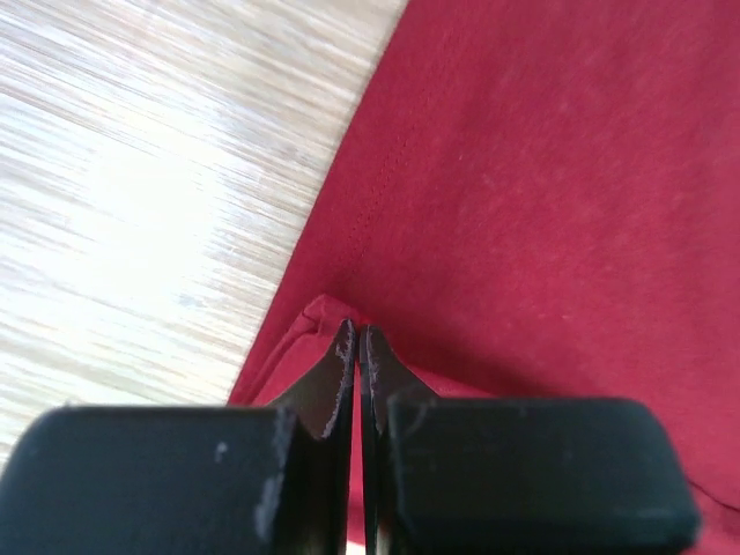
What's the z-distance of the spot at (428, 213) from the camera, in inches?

6.6 in

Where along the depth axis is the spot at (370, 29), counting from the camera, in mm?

149 mm

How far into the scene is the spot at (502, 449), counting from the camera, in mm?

32 mm

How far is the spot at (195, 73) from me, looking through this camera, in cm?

15.1 cm

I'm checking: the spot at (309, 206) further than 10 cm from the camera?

Yes

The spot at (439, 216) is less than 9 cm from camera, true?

No

